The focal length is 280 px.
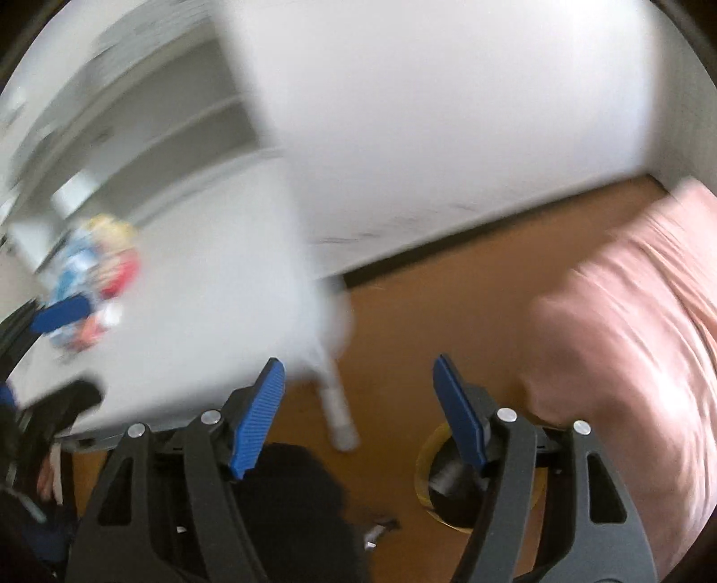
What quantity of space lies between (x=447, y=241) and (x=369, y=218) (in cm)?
34.9

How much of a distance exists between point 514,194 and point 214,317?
3.738ft

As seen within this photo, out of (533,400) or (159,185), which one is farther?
(159,185)

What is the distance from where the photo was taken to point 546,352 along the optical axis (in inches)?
15.94

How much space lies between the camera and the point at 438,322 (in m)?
0.87

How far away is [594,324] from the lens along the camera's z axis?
1.051ft

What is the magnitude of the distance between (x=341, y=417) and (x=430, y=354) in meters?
0.33

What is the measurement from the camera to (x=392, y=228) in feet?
2.96

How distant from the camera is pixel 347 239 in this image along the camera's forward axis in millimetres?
885

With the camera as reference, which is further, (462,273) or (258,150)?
(462,273)

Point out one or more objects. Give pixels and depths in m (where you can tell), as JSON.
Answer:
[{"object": "pink bed cover", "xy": [628, 337]}, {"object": "white wall", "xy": [448, 112], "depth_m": 0.643}, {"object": "brown wooden floor", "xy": [448, 292], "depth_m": 0.939}]

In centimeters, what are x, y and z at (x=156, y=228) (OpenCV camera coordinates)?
(-33.4, -10.8, 35.3)

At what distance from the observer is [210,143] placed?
49.2cm

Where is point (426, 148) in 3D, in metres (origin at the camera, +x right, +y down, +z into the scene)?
(0.200, -0.430, 0.719)

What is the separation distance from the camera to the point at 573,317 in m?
0.35

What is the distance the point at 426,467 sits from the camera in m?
0.41

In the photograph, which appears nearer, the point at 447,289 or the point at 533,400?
the point at 533,400

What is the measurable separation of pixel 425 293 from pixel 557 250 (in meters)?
0.64
